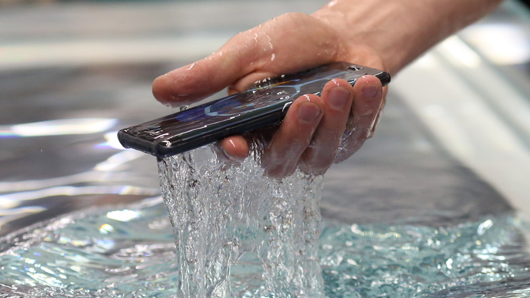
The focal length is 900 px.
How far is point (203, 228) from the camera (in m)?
0.507
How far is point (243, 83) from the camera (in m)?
0.575
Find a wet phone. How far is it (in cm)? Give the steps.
Pixel: (238, 111)
Edge pixels: (124, 145), (386, 72)
Span in the image = √((386 − 124)² + (145 − 72)²) = 272 px
Physical span ≈ 15.0 cm
Depth = focal length × physical span / span in the image = 900 × 15.0 / 272 = 49.6 cm
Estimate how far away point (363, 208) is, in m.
0.653
